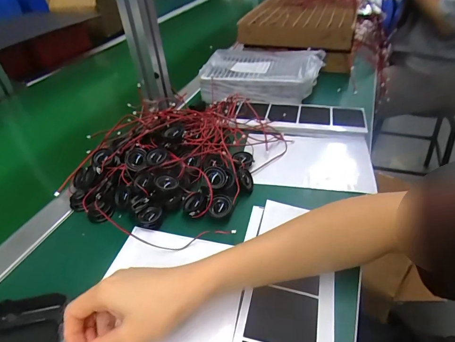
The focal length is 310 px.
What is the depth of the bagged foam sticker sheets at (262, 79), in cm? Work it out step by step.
Endpoints: (199, 75), (318, 76)
True size ≈ 23.4 cm
Size in the image = √((318 - 199)² + (76 - 75)²) = 119 px
Depth = focal length × true size / size in the image = 310 × 23.4 / 119 = 61.0 cm
